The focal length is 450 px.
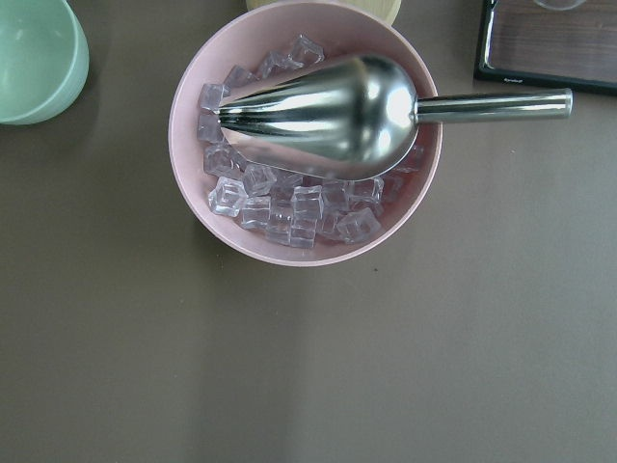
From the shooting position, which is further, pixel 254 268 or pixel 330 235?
pixel 254 268

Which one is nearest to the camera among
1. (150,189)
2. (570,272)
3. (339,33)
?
(339,33)

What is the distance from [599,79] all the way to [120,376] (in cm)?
50.8

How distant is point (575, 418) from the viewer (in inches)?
14.81

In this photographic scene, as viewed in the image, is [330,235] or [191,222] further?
[191,222]

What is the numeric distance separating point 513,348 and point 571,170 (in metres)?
0.166

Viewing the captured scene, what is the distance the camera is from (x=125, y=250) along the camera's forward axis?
42.1 cm

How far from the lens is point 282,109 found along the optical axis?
12.54 inches

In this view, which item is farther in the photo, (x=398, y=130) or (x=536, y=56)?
(x=536, y=56)

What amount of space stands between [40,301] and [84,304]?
0.045m

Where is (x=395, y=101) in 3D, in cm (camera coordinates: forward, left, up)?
(29.7, -5.7, 8.6)

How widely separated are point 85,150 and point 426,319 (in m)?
0.360

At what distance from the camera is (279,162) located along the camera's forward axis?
0.341 m

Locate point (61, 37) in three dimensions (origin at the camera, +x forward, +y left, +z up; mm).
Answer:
(433, 242, 188)

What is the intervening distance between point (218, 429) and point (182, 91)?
0.290 m

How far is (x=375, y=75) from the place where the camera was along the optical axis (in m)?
0.301

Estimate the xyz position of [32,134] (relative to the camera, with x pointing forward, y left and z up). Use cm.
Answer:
(44.0, 27.4, 9.4)

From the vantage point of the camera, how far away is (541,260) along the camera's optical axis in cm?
39.0

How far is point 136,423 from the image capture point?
1.328ft

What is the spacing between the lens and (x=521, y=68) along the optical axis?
40.1cm

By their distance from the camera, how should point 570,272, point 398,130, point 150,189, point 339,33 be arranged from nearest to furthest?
point 398,130, point 339,33, point 570,272, point 150,189

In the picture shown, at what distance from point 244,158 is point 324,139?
0.074m

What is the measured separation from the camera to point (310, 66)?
328mm
